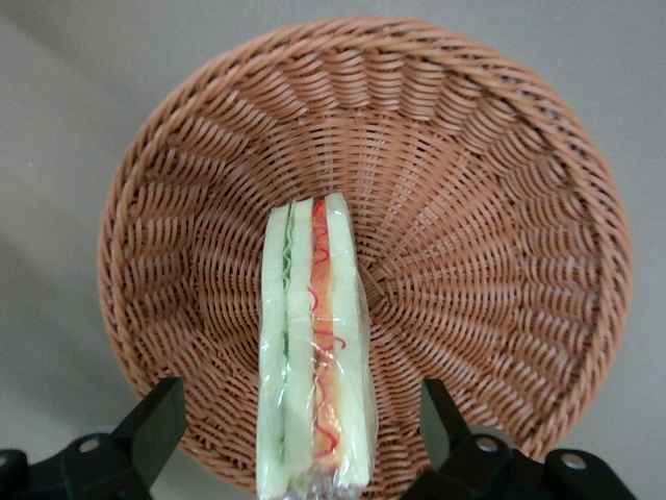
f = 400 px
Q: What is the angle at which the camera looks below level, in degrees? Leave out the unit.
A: 75
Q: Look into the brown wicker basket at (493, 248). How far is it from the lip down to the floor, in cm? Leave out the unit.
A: 4.2
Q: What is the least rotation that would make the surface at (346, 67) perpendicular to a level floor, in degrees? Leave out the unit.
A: 36
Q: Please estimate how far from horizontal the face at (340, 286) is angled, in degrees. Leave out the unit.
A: 42
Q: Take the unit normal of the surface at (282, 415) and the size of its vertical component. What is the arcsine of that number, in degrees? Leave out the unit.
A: 43
